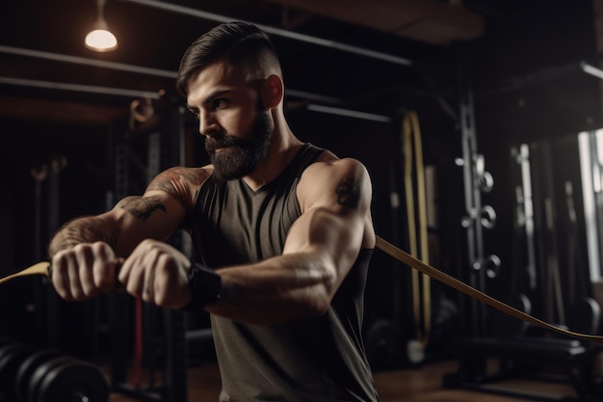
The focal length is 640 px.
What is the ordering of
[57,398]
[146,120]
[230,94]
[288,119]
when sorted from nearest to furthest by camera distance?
[230,94] < [57,398] < [146,120] < [288,119]

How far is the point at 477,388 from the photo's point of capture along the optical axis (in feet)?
15.4

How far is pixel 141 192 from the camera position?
6840mm

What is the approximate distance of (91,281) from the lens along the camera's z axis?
3.12 ft

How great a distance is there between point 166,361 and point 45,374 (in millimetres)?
756

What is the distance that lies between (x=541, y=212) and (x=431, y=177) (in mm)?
1661

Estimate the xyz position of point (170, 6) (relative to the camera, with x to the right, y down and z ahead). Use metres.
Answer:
(-0.77, -1.15, 3.78)

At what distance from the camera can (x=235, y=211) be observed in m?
1.44

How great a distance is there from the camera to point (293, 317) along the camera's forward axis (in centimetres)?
100

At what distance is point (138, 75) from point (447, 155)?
3200 mm

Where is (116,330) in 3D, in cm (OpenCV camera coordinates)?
(-152, 106, 527)

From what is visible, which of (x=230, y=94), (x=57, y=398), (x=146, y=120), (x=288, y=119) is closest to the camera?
(x=230, y=94)

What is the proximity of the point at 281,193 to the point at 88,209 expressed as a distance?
627cm

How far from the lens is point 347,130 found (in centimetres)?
668

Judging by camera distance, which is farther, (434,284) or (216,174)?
(434,284)

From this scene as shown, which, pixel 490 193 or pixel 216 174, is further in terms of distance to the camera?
pixel 490 193

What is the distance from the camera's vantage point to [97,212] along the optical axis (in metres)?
7.22

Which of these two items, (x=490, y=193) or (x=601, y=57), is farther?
(x=490, y=193)

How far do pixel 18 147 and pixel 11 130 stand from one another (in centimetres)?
21

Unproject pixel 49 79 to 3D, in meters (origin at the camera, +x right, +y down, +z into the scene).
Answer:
(-2.43, -1.17, 6.18)

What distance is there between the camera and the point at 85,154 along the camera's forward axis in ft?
25.1

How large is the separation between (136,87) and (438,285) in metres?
3.64

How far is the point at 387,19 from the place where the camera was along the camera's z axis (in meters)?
4.41
